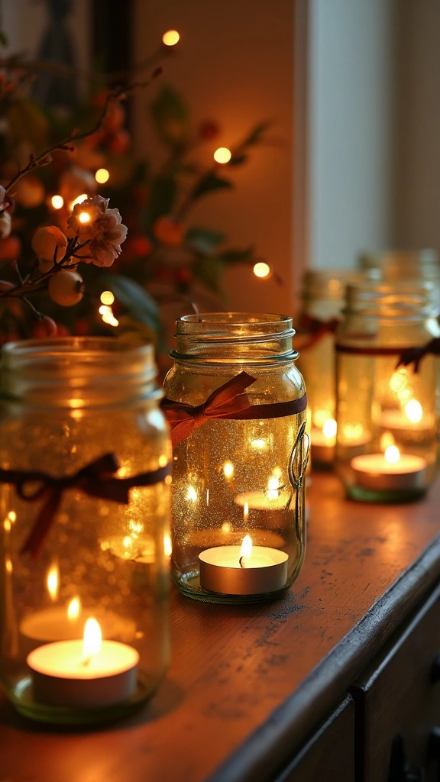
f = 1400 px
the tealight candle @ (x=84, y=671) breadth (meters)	0.039
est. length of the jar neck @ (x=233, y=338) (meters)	0.052
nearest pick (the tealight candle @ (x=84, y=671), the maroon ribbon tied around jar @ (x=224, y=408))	tealight candle
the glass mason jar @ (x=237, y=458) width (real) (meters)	0.059
